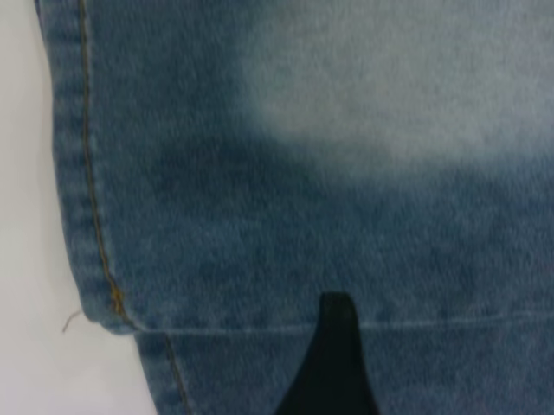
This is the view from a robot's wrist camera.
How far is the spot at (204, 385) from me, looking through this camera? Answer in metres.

0.233 m

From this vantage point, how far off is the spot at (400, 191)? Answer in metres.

0.241 m

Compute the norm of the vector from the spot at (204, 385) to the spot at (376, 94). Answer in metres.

0.151 m

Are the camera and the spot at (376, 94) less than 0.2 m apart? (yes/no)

no

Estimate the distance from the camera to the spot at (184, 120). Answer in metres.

0.236 m

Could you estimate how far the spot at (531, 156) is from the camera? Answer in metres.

0.247 m

